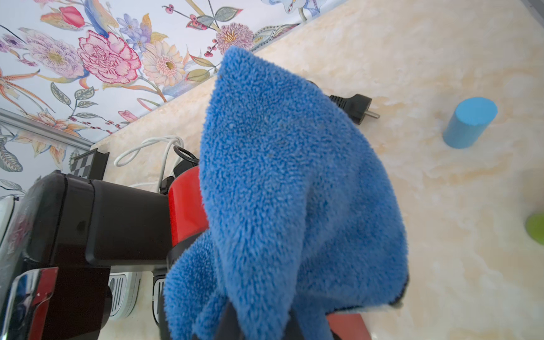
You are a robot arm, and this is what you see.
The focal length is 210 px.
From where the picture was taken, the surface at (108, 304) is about 246 millimetres away.
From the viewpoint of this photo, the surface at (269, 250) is 65 millimetres away.
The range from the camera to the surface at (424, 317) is 235 millimetres.
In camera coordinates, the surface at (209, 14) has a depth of 420 millimetres.
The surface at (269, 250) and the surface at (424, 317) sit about 264 millimetres from each other.
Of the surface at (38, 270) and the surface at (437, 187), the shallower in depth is the surface at (38, 270).
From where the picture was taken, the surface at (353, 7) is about 392 millimetres away.
